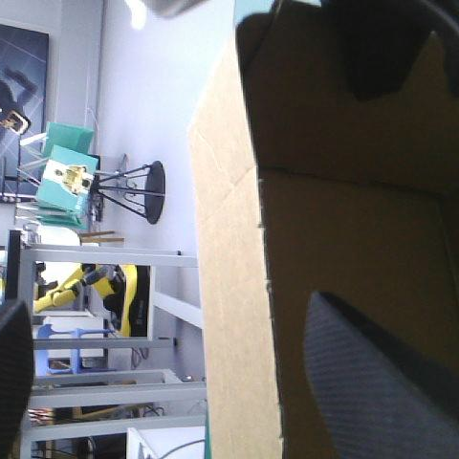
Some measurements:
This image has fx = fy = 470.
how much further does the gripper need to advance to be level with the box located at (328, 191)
About 18.3 cm
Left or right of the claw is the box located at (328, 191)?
Right
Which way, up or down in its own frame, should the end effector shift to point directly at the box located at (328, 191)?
Down
